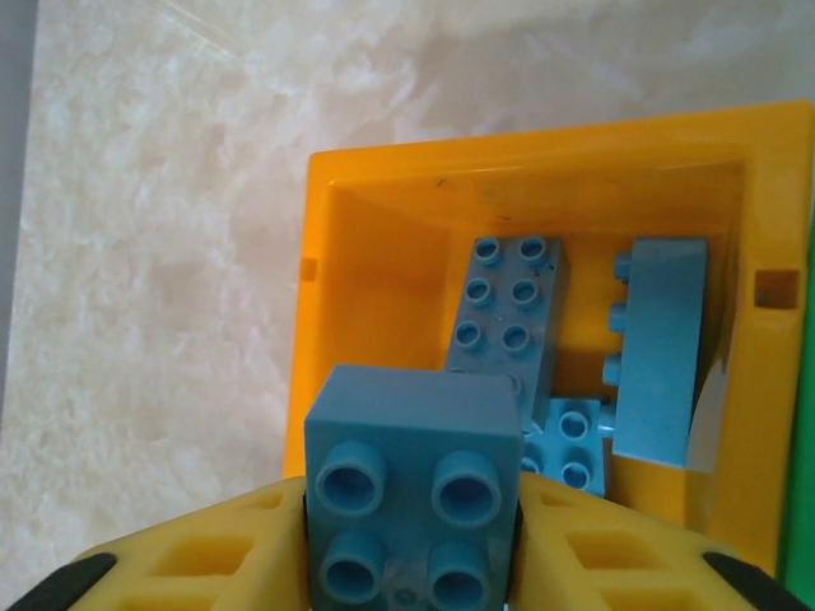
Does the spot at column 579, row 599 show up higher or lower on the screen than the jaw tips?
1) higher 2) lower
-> 2
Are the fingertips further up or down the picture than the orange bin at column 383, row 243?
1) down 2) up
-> 1
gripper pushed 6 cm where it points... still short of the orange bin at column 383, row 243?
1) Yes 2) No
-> 1
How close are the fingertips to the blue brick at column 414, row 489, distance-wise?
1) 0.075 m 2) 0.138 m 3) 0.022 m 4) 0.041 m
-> 3
